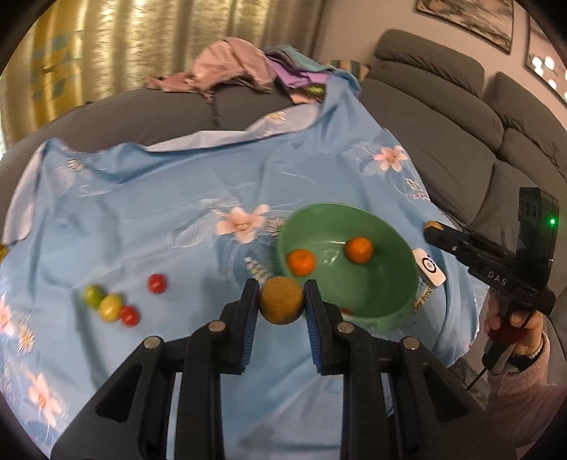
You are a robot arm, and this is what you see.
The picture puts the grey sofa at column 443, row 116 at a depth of 63 cm.
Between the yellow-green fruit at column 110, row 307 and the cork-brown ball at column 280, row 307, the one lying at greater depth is the yellow-green fruit.
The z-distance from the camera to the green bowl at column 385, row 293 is 31 cm.
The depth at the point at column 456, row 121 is 61 cm.
